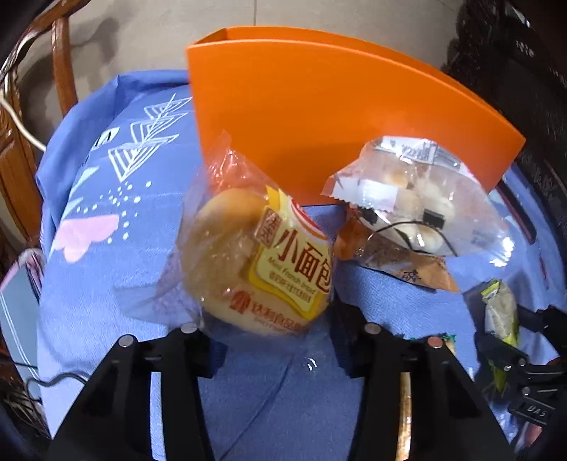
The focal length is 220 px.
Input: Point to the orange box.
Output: (319, 117)
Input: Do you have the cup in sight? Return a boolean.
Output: False
